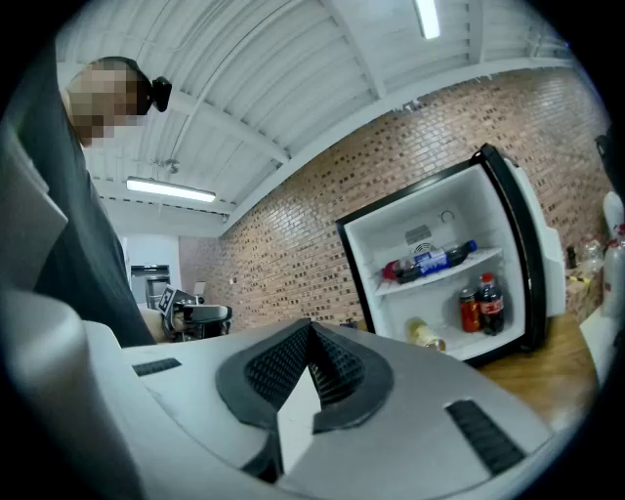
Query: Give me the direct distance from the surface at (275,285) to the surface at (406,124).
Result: 8.2 ft.
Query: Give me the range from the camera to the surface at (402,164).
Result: 3.8 ft.
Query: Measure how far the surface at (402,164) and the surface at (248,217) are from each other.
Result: 7.7 ft.
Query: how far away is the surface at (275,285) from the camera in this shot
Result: 6.6 ft.
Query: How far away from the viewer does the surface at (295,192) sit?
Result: 6.1 ft.
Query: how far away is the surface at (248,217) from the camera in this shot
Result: 7.9 ft.
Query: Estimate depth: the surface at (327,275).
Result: 5.2 ft.
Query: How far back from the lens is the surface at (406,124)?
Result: 3.6 ft.
